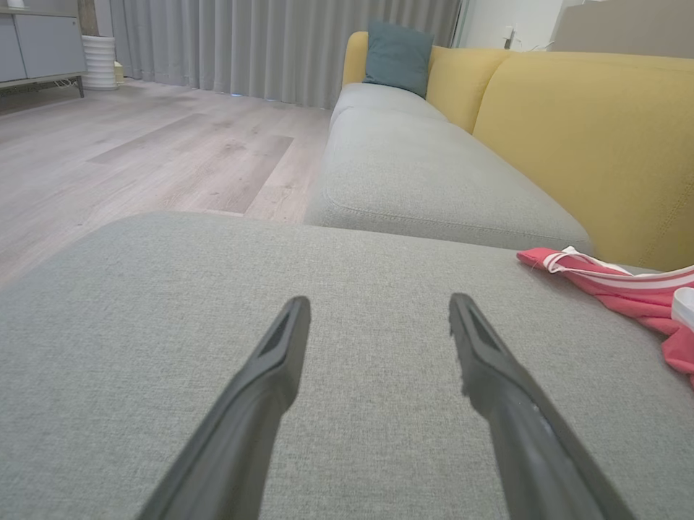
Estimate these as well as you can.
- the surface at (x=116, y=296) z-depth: 29.2 cm
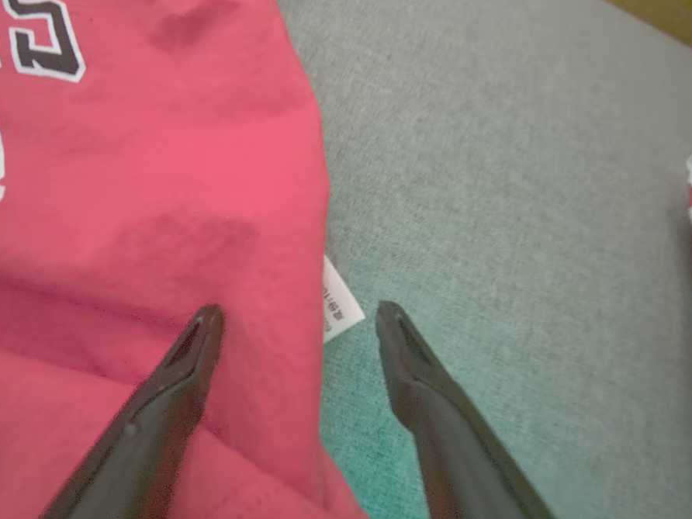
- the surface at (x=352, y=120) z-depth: 15.9 cm
